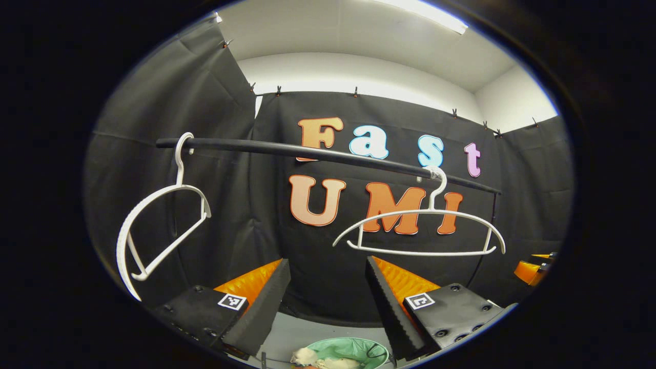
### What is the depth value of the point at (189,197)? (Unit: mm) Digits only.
491

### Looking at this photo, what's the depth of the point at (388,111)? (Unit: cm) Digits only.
87.8

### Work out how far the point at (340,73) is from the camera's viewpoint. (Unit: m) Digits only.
0.958

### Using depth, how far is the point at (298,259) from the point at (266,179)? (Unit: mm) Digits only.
590

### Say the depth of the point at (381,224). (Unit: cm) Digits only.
82.5

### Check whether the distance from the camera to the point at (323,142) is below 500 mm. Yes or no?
No.

